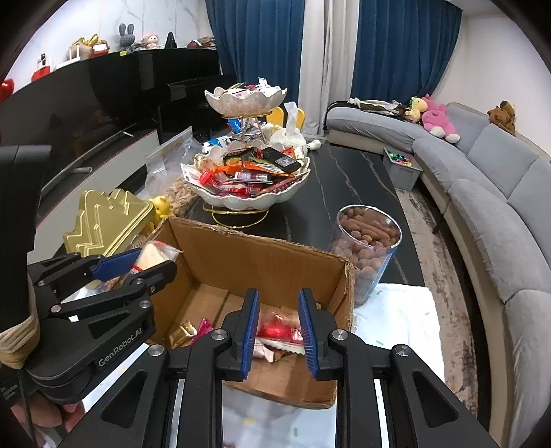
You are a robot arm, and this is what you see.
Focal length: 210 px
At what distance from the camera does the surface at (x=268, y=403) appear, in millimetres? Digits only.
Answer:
217
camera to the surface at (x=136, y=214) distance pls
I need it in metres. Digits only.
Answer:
0.322
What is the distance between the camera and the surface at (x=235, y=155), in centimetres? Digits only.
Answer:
49.4
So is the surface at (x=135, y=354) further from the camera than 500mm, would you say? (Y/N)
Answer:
N
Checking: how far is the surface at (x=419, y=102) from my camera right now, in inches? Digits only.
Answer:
60.2
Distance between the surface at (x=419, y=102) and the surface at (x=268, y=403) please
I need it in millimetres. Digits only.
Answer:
2583
